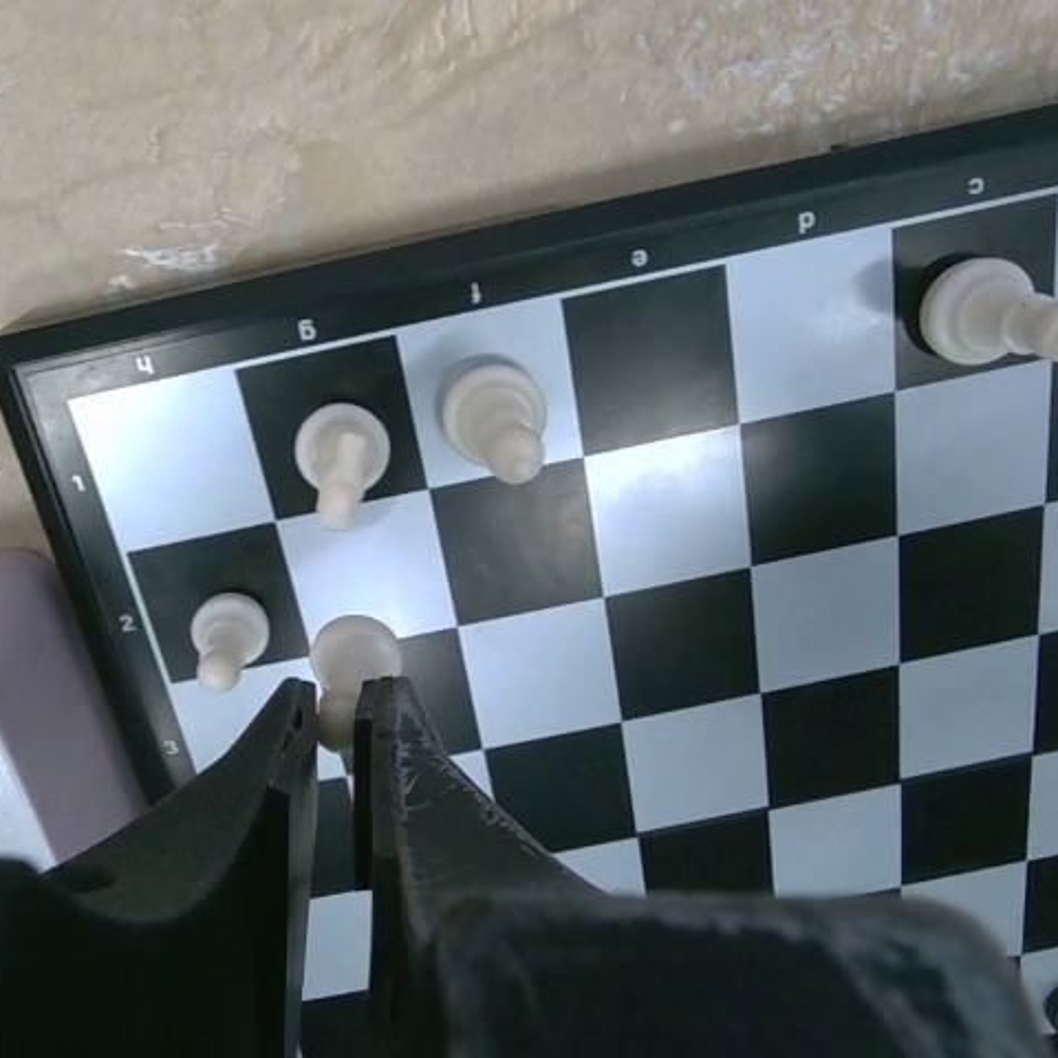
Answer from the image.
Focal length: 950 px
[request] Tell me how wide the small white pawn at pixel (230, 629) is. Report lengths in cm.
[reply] 1.5 cm
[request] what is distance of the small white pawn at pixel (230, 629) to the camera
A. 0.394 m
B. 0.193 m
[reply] B
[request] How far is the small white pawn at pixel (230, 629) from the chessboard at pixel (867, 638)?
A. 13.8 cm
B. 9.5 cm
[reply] A
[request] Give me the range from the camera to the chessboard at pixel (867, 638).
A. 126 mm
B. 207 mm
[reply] B
